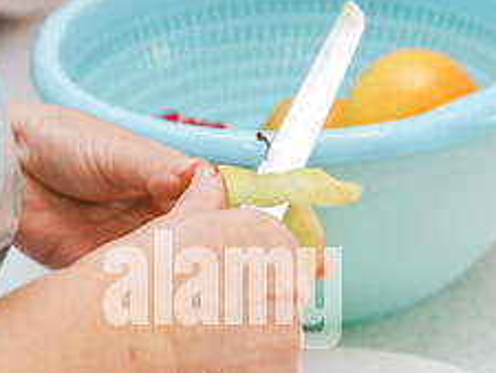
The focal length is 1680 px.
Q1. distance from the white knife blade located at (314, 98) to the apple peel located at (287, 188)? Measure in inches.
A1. Around 2.3 in, point to point.

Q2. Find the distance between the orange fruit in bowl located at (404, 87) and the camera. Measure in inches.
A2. Maybe 34.2 in.

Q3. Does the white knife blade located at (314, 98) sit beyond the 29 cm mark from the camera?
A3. yes

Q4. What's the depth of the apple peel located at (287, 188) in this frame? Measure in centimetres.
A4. I'd estimate 66.2 cm.

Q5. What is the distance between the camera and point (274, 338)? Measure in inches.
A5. Estimated at 25.2 in.

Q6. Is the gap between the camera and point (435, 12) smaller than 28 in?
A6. no

